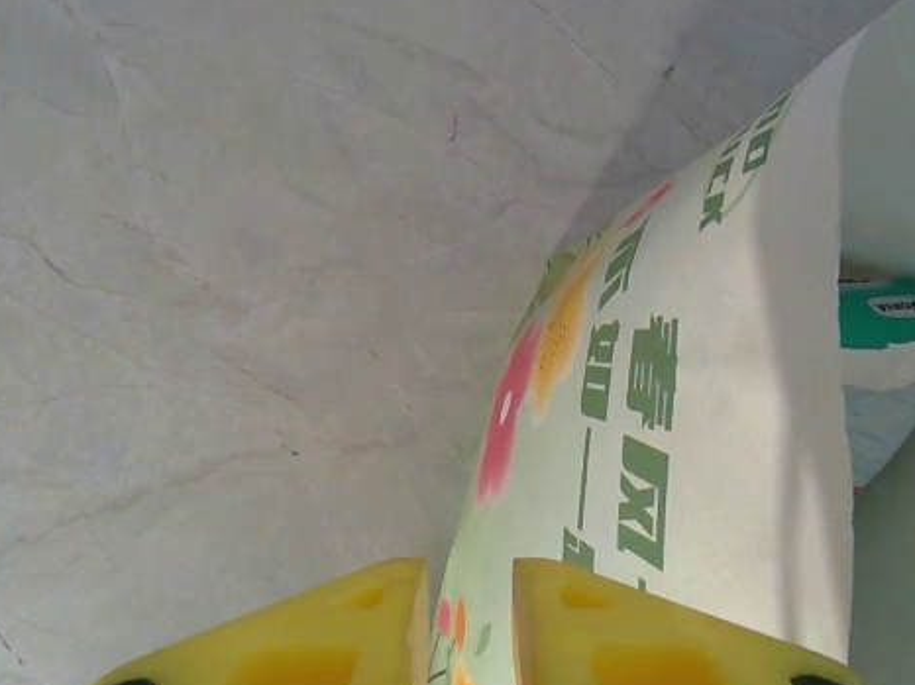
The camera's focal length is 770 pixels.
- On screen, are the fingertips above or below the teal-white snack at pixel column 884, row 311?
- below
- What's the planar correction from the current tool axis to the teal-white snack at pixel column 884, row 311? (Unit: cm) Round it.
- right 12 cm, then down 2 cm
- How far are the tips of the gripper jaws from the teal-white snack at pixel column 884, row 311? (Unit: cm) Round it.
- 17 cm
